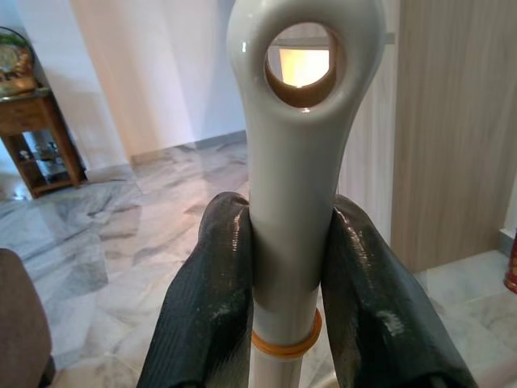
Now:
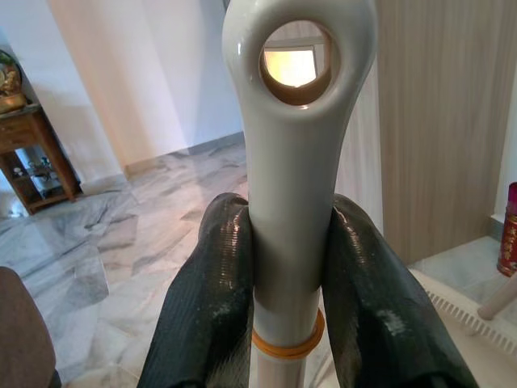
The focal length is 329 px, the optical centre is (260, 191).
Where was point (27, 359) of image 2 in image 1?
[24, 343]
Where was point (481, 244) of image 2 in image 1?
[489, 258]
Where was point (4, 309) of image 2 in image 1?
[4, 292]
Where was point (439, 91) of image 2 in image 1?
[458, 99]
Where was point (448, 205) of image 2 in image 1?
[458, 216]
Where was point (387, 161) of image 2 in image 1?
[400, 167]
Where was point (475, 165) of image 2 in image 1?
[488, 177]
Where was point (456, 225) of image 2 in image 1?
[464, 237]
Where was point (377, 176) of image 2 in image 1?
[388, 182]
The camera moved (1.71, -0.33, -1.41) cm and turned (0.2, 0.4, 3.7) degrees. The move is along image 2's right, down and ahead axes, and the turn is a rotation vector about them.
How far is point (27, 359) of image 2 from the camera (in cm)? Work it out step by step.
Same point in image 1: (24, 343)
Lens distortion: small
Without the rotation = (24, 343) rotated by (-0.2, -0.4, -3.7) degrees = (31, 360)
Parallax in x = 31 - 27 = 4 px, too small to triangulate
Estimated depth ≈ 81.5 cm
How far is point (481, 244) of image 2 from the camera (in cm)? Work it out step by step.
Same point in image 1: (489, 258)
Lens distortion: small
Without the rotation = (489, 258) rotated by (-0.2, -0.4, -3.7) degrees = (490, 244)
Parallax in x = 490 - 481 = 9 px, too small to triangulate
Estimated depth ≈ 112.2 cm
